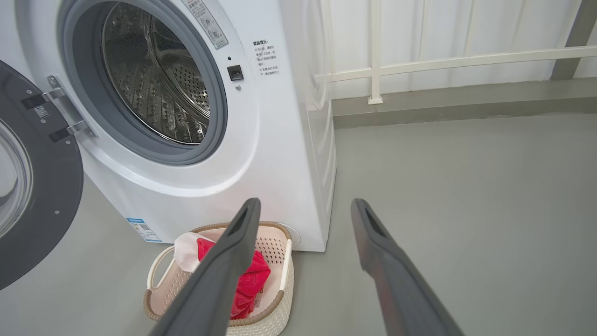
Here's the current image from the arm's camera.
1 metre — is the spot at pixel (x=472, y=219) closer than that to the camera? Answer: Yes.
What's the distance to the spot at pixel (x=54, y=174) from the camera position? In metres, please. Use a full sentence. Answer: From the viewpoint of this photo, the spot at pixel (x=54, y=174) is 0.476 metres away.
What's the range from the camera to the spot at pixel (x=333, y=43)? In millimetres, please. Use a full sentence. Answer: Relative to the camera, the spot at pixel (x=333, y=43) sits at a depth of 1214 millimetres.
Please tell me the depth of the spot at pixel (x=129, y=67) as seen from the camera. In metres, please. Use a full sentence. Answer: From where the picture was taken, the spot at pixel (x=129, y=67) is about 0.680 metres away.
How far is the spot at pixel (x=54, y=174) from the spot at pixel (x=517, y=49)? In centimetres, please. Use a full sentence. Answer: The real-world distance between the spot at pixel (x=54, y=174) and the spot at pixel (x=517, y=49) is approximately 181.5 centimetres.
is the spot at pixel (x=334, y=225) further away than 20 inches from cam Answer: Yes.
